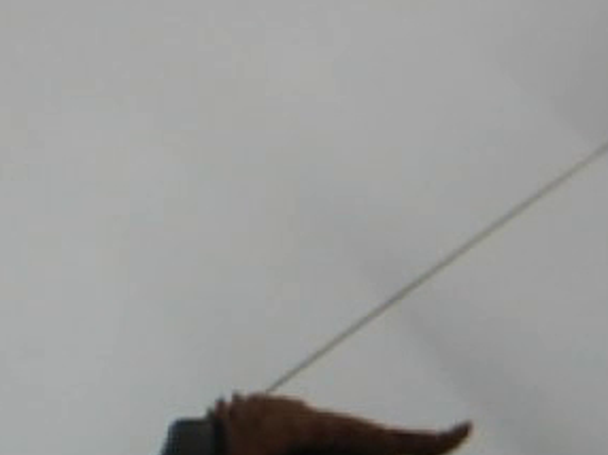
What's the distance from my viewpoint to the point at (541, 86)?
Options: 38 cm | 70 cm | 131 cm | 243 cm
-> 70 cm
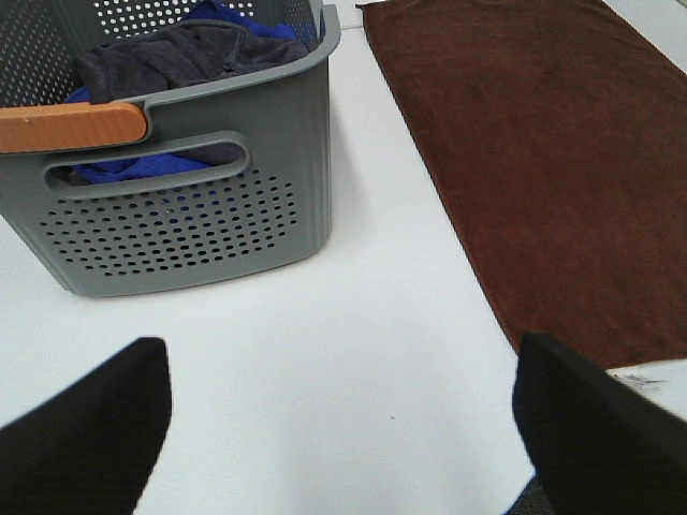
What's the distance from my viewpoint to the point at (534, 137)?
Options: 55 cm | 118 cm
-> 55 cm
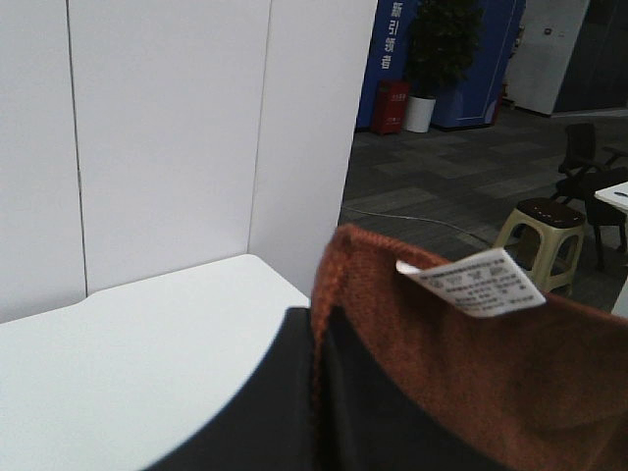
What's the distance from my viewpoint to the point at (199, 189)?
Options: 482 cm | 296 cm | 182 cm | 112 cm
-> 112 cm
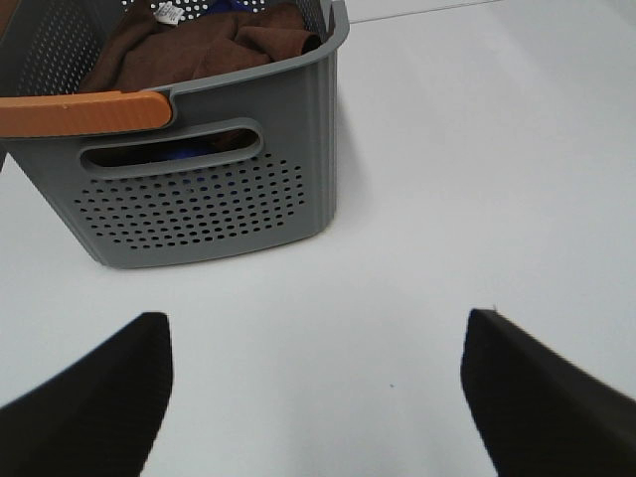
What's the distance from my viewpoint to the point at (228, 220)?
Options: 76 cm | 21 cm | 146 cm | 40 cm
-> 40 cm
